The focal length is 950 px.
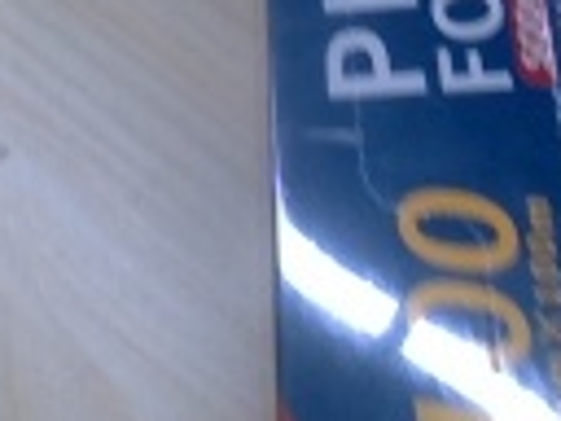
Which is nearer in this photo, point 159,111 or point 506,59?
point 506,59

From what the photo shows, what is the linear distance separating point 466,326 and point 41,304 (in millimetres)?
85

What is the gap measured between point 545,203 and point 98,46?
104mm

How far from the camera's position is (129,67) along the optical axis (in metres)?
0.193

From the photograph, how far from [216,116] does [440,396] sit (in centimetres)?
8.8

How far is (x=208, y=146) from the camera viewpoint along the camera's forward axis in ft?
0.614

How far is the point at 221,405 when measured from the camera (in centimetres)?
16.9

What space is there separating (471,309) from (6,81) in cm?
11.2

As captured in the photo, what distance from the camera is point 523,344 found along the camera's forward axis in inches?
4.77

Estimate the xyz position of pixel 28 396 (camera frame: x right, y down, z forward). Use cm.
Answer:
(-4.5, 3.3, 16.7)

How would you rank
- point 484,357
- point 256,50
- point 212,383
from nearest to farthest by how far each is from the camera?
point 484,357 < point 212,383 < point 256,50

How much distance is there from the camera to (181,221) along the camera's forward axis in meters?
0.181

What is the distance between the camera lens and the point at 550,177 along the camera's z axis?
129mm

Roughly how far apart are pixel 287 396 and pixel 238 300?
5.8cm

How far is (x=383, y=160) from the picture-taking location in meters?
0.131

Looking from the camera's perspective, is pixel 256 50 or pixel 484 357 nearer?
pixel 484 357

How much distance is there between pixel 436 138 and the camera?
5.19 inches

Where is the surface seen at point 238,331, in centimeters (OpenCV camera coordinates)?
(-0.8, 2.2, 17.4)

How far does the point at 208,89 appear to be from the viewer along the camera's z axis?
0.629ft

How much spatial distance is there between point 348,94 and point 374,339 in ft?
0.115

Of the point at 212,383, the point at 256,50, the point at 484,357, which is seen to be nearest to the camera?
the point at 484,357

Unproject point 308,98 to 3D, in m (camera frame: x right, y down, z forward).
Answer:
(0.004, -0.016, 0.135)
